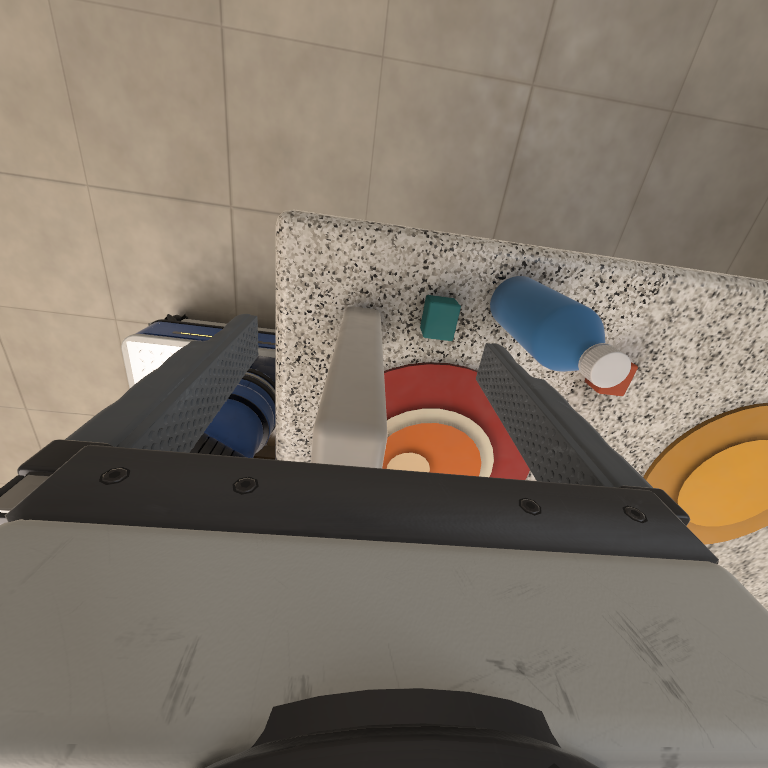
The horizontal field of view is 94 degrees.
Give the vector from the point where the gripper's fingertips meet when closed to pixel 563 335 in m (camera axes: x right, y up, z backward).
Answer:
(0.168, 0.023, -0.113)

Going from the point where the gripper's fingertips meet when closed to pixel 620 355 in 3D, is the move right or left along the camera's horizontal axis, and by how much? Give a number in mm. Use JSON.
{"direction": "right", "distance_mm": 191}

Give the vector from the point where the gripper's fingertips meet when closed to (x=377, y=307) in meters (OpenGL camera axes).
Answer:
(-0.002, 0.082, -0.272)

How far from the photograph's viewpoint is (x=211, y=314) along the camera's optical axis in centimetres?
120.5

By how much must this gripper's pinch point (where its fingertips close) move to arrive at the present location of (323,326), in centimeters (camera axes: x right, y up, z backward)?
(-7.6, 5.8, -28.2)

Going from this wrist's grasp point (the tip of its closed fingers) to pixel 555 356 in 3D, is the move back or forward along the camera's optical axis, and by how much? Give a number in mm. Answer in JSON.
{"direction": "forward", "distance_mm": 123}

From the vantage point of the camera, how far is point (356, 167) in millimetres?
1022

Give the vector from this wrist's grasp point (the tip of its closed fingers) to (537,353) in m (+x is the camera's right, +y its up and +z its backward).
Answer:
(0.156, 0.009, -0.141)

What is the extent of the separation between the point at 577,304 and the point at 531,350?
0.058 meters

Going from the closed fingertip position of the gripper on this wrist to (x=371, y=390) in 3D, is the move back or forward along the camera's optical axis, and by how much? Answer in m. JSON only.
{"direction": "forward", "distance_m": 0.067}

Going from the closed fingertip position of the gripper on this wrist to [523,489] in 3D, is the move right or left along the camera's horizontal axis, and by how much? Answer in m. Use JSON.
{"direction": "right", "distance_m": 0.038}

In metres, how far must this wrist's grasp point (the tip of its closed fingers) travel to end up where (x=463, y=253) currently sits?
0.302

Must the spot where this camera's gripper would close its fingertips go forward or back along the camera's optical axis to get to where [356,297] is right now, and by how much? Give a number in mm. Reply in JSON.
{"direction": "forward", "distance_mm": 265}

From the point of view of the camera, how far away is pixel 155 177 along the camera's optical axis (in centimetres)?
102.1

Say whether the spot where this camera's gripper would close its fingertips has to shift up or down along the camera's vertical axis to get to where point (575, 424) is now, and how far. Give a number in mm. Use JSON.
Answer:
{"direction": "down", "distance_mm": 35}

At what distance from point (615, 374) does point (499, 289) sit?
208 mm

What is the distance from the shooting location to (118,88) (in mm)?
928

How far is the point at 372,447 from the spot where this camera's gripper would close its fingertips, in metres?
0.067

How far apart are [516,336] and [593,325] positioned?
0.087 metres

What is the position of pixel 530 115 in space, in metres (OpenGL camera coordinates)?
(0.400, 0.733, -0.976)
